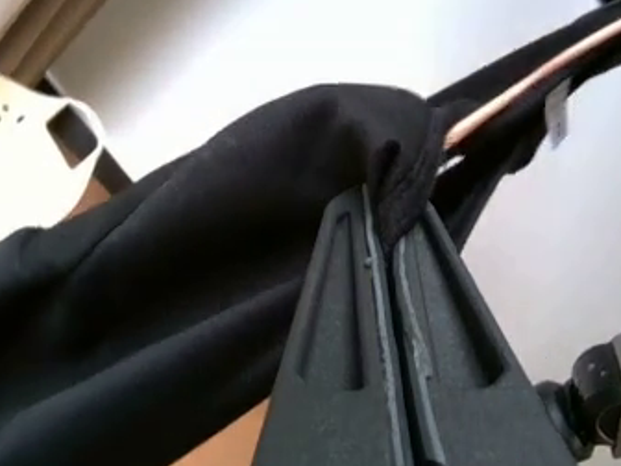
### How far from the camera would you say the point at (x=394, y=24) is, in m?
Depth: 1.274 m.

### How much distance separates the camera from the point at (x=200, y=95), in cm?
142.4 cm from the camera.

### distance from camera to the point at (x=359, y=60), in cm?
About 132.5 cm.

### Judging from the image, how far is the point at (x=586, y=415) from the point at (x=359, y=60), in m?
Best guess: 0.952 m.

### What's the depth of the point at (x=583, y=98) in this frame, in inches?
48.0 in from the camera.

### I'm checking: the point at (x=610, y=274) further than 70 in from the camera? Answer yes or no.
No

